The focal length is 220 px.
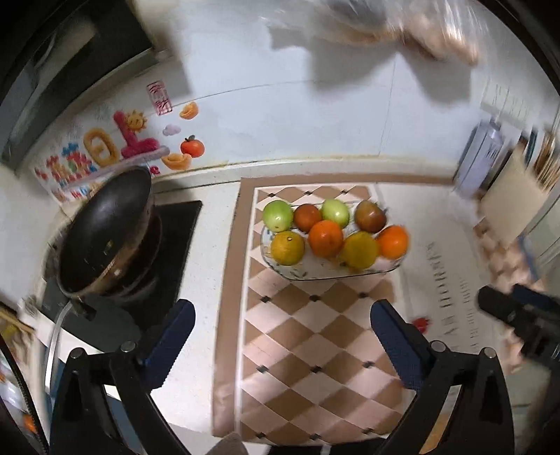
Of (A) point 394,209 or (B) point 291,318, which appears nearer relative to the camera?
(B) point 291,318

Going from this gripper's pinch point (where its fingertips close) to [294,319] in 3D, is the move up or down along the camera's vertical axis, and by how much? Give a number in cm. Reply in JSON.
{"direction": "down", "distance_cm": 10.1}

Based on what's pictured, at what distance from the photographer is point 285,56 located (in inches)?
11.11

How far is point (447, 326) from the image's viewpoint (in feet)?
0.93

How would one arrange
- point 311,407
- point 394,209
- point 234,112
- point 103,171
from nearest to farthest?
point 311,407 → point 234,112 → point 394,209 → point 103,171

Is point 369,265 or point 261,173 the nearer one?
point 369,265

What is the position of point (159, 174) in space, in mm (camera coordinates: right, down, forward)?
(-345, -179, 525)

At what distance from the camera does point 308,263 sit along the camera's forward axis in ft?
1.25

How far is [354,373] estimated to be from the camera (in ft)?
0.91

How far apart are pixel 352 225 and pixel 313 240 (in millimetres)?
115

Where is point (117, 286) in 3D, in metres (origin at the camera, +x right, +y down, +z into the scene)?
(-0.312, 0.094, 0.317)

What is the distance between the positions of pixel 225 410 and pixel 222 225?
0.37 m

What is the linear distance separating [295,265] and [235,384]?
0.23 metres

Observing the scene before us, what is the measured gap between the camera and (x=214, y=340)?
329mm

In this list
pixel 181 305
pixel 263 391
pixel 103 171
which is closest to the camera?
pixel 181 305

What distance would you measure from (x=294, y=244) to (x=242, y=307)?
14.3 centimetres

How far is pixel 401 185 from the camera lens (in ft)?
1.55

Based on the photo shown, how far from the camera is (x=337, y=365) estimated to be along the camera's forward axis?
28.8cm

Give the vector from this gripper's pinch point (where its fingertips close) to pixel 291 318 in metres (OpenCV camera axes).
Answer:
(0.018, 0.100, 0.210)

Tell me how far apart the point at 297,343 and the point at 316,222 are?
210 millimetres

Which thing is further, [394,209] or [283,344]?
[394,209]

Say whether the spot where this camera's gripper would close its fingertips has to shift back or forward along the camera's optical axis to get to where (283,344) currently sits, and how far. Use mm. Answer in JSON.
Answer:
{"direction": "forward", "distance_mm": 187}

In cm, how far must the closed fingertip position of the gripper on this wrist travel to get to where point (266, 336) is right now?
23.7

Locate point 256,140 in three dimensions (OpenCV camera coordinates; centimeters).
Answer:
(-5.6, -22.0, 45.0)

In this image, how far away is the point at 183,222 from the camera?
478mm

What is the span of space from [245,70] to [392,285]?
18.86 inches

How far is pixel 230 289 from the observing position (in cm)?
38.0
